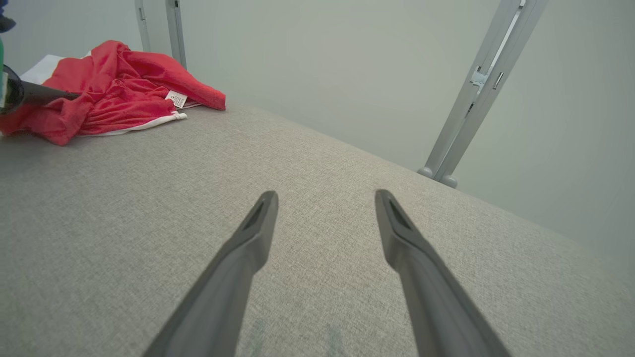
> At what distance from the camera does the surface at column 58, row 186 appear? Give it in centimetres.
22.2 cm.
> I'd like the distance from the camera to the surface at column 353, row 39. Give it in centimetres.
61.9 cm.
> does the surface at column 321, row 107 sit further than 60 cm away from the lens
Yep.
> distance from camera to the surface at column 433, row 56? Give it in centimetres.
54.9 cm.
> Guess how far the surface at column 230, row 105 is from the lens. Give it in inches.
17.9 in.
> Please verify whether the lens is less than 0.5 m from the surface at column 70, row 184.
Yep.
